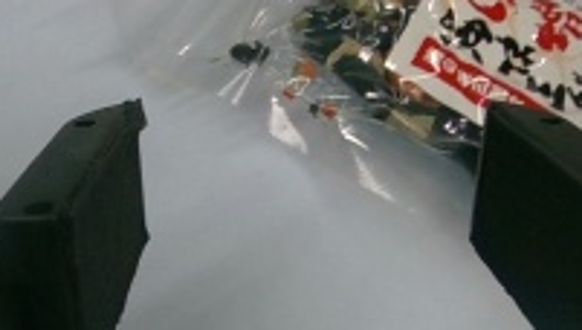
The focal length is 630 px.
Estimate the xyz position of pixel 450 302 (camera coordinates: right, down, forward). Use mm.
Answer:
(43, 37, 171)

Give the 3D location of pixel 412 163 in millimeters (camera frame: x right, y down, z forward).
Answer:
(33, 0, 175)

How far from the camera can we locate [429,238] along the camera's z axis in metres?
0.178

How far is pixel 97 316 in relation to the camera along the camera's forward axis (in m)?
0.081

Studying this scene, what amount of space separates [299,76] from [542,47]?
0.089 m

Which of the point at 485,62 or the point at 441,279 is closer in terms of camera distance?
the point at 441,279

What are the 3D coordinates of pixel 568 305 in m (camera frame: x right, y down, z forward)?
(0.038, 0.019, 0.086)

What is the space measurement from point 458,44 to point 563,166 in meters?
0.118

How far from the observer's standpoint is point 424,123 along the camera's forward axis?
0.180 metres

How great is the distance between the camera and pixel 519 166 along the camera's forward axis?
0.097 meters

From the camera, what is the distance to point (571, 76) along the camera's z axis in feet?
0.681

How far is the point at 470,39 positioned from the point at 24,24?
13.3 centimetres

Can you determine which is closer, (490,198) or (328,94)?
(490,198)

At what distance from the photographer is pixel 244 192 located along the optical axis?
0.546 feet

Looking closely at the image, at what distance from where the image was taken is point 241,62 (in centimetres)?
17.2

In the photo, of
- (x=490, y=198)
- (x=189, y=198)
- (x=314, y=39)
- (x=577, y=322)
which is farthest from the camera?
(x=314, y=39)

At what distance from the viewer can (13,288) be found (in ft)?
0.242

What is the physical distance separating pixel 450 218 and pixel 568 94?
0.061 meters

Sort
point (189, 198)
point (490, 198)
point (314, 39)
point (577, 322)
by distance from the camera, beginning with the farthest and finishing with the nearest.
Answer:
point (314, 39)
point (189, 198)
point (490, 198)
point (577, 322)

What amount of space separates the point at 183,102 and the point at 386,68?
0.060 meters

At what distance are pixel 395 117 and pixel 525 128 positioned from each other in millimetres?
80

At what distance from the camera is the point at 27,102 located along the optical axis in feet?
0.516
